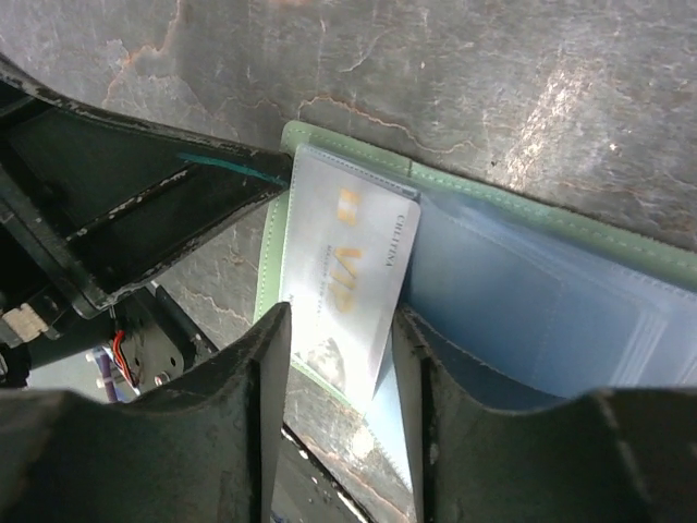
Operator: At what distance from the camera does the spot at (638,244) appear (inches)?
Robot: Its depth is about 4.1 inches.
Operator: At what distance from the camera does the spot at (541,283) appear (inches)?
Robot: Its depth is about 4.7 inches.
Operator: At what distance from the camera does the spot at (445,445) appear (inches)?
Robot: Its depth is about 2.7 inches.
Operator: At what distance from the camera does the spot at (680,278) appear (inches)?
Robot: Its depth is about 4.0 inches.
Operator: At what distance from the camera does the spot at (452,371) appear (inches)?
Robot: Its depth is about 3.5 inches.
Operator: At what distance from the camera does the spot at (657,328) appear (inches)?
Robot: Its depth is about 4.1 inches.
